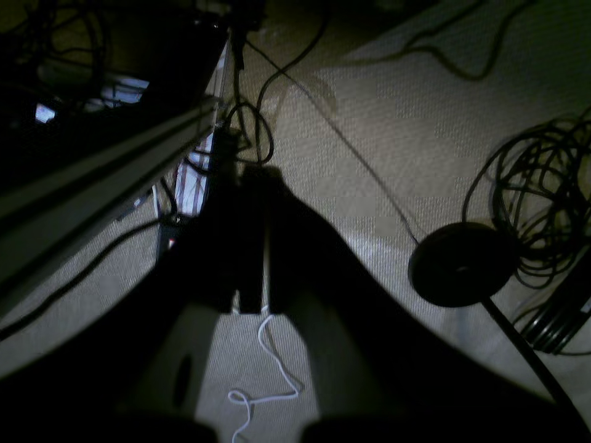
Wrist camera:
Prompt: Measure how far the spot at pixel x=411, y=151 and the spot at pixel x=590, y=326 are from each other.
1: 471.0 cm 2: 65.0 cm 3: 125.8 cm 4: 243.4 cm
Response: 2

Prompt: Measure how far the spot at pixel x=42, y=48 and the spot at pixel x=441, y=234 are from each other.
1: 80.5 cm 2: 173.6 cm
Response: 1

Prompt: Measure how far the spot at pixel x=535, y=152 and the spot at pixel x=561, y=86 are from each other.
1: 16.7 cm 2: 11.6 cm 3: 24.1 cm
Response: 2

